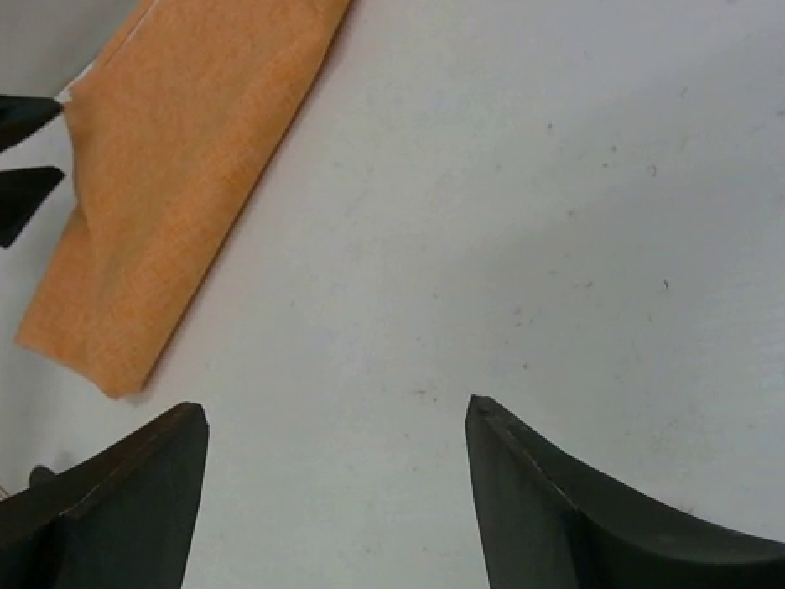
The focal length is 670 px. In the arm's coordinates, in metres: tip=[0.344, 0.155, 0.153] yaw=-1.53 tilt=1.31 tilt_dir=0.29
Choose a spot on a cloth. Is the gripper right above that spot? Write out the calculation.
Cloth: at (185, 104)
Where the gripper would land: (588, 467)
Gap right in the picture ≈ -0.250 m
Gap up in the picture ≈ 0.275 m
Picture right, in the arm's axes = (cos(yaw), sin(yaw)) = (cos(-1.53), sin(-1.53)) = (0.041, -0.999)
Picture up, in the arm's axes = (-sin(yaw), cos(yaw)) = (0.999, 0.041)
Move = gap right × picture right + gap up × picture up = -0.250 × (0.041, -0.999) + 0.275 × (0.999, 0.041) = (0.264, 0.261) m
Goal = tip + move = (0.344, 0.155) + (0.264, 0.261) = (0.608, 0.416) m
Distance to move = √(0.264² + 0.261²) = 0.371 m
Lined up (within 0.02 m)? 0.371 ≥ 0.02, so no
